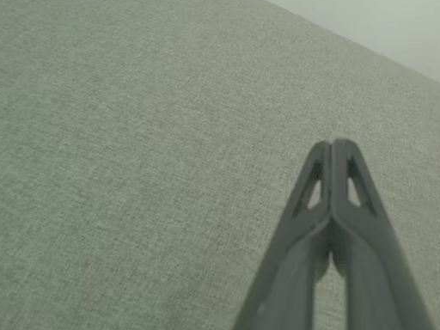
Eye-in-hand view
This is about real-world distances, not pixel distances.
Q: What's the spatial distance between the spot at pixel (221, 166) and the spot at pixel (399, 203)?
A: About 0.115 m.
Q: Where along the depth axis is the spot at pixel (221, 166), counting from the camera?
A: About 0.246 m.
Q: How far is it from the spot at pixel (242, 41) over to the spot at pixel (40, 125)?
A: About 0.176 m.
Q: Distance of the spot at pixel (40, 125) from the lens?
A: About 0.241 m.
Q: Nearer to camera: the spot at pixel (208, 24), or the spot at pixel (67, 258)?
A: The spot at pixel (67, 258).
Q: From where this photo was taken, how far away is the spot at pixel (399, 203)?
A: About 0.252 m.
